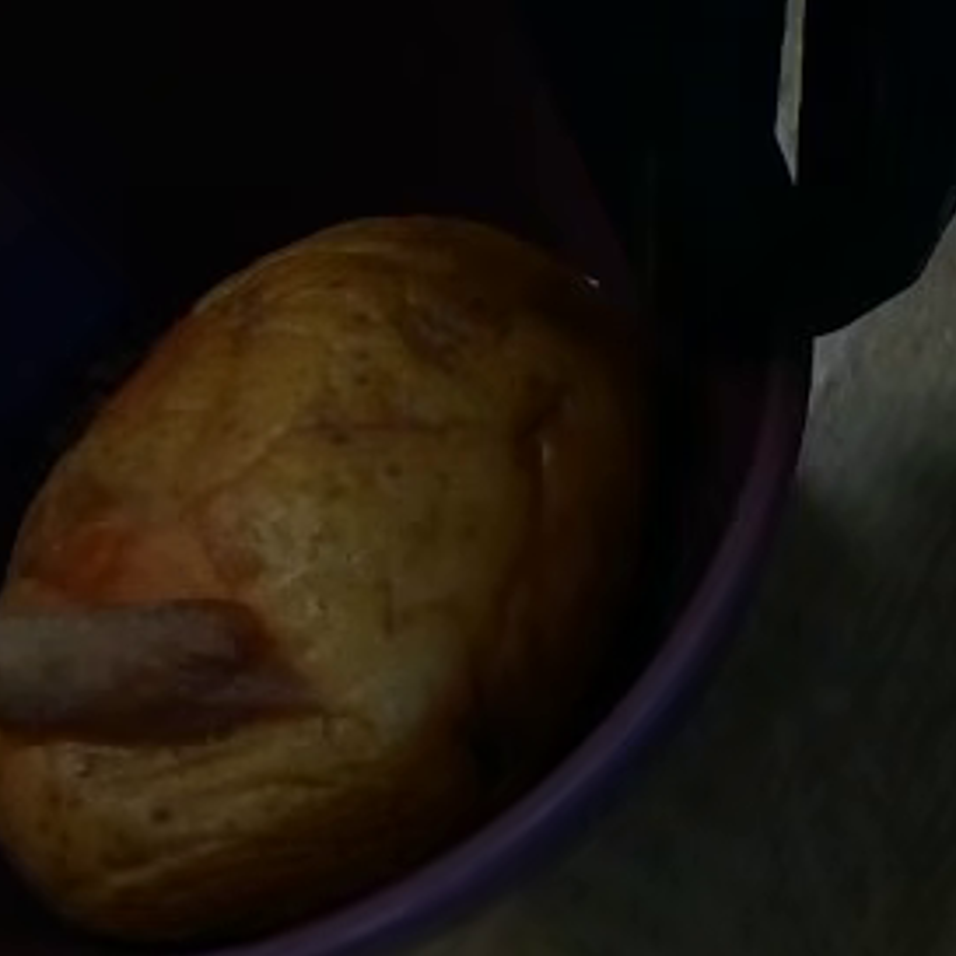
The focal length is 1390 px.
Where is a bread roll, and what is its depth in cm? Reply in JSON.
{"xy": [320, 572], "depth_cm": 10.9}
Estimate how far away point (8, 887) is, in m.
0.120
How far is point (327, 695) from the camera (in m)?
0.109
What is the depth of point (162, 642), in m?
0.107
